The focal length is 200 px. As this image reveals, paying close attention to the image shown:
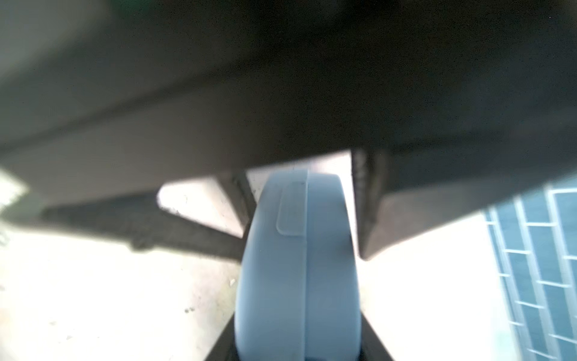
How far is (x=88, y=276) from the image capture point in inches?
4.12

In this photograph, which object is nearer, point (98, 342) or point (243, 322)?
point (243, 322)

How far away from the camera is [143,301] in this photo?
0.12 metres

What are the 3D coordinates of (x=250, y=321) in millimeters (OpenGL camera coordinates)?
(-12, -38, -61)

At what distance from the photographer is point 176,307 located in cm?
12.3

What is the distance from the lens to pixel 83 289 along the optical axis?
0.10 metres

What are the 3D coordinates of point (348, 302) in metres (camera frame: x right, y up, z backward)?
(0.018, -0.033, -0.063)

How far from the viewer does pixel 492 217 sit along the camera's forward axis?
1.416ft

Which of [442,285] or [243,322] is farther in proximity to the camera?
[442,285]

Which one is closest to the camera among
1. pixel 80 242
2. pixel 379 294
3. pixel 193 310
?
pixel 80 242

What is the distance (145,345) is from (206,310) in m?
0.03

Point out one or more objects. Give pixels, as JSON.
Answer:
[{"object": "alarm", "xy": [296, 265]}]

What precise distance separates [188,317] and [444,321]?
360 mm

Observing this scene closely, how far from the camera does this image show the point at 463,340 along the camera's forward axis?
1.085ft

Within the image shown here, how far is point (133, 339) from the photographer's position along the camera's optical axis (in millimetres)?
112

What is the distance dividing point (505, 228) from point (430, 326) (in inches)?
12.13

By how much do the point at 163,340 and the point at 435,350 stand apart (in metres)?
0.34

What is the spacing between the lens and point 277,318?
6.0 cm
